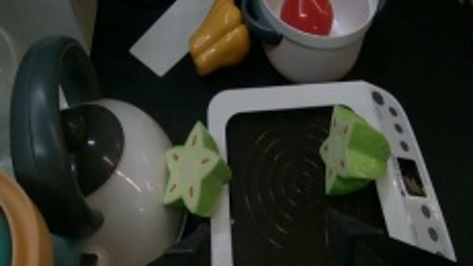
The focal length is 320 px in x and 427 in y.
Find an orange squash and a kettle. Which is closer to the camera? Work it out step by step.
Orange squash: pixel (222, 37), depth ≈ 31.2 cm
Kettle: pixel (82, 144), depth ≈ 19.8 cm
Depths: 19.8 < 31.2
Closer to the camera: kettle
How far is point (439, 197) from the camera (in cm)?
28.6
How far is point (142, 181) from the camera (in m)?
0.21
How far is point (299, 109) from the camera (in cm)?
27.6
